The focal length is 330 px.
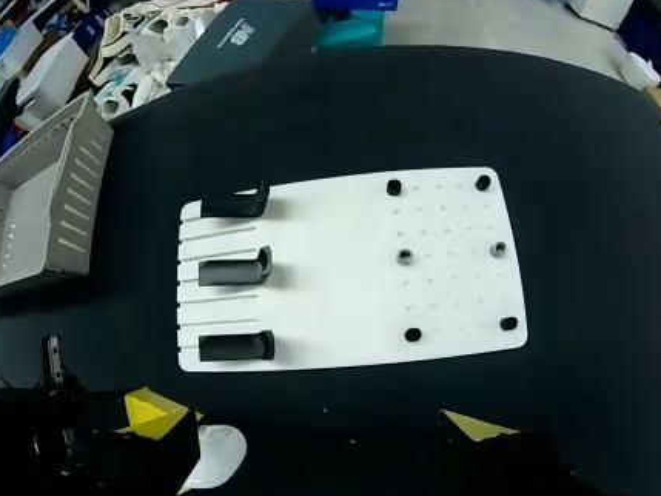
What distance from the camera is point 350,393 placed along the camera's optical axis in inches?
9.35

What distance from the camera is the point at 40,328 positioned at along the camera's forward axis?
30.0 cm

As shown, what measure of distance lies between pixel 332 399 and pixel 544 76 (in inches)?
17.67

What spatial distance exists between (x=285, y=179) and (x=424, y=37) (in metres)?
1.57

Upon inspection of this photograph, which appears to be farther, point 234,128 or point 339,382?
point 234,128

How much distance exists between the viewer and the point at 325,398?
239mm

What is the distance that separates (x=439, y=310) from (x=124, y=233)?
0.33 metres

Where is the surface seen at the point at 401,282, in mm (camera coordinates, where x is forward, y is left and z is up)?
(249, -56, -26)

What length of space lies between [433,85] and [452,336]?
0.858ft

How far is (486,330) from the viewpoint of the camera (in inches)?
9.06

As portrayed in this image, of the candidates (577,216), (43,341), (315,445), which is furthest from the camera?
(577,216)

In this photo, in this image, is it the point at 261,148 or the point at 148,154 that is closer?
the point at 261,148

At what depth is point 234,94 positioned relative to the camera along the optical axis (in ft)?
1.14

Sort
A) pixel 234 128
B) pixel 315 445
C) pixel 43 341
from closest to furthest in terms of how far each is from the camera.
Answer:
1. pixel 43 341
2. pixel 315 445
3. pixel 234 128

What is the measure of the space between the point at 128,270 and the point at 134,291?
27mm

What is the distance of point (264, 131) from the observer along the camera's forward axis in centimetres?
32.1

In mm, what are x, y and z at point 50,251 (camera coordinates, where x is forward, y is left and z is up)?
(241, 284, 9)

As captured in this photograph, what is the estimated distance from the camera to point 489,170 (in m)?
0.27

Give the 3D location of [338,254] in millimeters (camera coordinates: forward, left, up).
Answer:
(262, -6, -6)

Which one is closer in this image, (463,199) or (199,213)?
(463,199)

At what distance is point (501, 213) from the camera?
0.834 feet

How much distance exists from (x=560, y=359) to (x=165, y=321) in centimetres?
36.5

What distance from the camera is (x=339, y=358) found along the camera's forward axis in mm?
240
